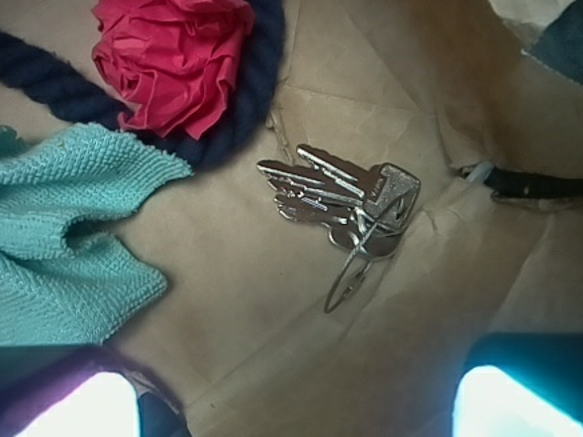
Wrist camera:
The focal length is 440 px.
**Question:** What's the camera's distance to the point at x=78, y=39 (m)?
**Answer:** 0.155 metres

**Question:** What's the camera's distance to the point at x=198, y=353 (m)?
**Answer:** 0.166 metres

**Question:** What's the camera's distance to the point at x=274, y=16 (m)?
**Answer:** 0.156 metres

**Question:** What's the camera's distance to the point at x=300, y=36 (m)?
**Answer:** 0.174 metres

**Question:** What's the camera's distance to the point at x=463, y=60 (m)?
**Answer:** 0.161 metres

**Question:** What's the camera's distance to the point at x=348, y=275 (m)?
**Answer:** 0.177 metres

